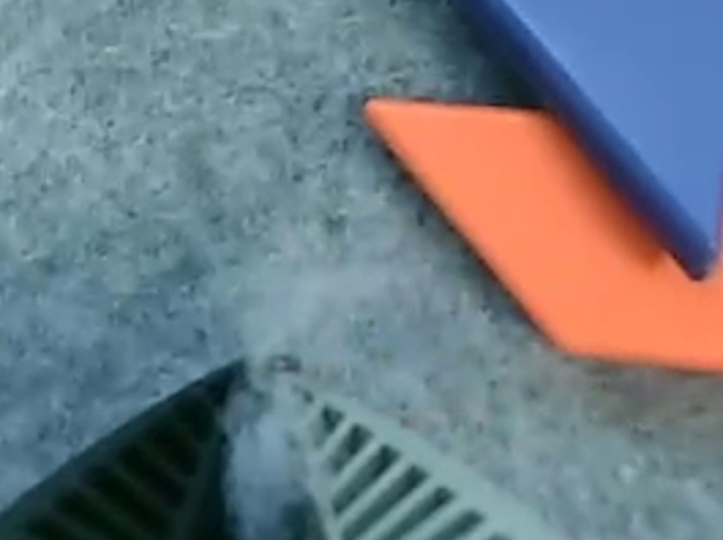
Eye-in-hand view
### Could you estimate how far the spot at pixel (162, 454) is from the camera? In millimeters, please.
roughly 116 millimeters

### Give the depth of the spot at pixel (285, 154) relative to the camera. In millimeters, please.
roughly 142 millimeters

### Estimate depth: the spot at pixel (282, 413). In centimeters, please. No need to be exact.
roughly 12 centimeters

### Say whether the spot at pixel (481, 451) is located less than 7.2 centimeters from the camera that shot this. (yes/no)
no

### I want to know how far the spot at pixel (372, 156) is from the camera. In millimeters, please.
roughly 140 millimeters

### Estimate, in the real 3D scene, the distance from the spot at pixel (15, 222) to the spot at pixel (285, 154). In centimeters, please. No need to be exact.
roughly 3 centimeters

